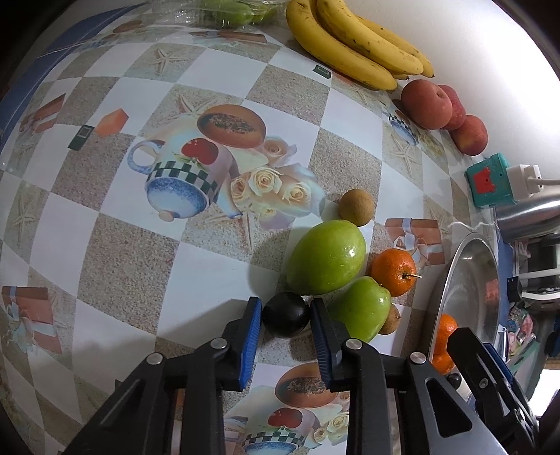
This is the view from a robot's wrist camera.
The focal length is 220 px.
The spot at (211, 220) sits 5.1 inches from the camera.
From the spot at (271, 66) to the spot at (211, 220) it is 6.5 inches.
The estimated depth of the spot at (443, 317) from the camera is 6.1 inches.
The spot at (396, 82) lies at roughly 7.2 inches from the camera.
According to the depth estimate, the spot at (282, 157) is 5.9 inches from the camera.
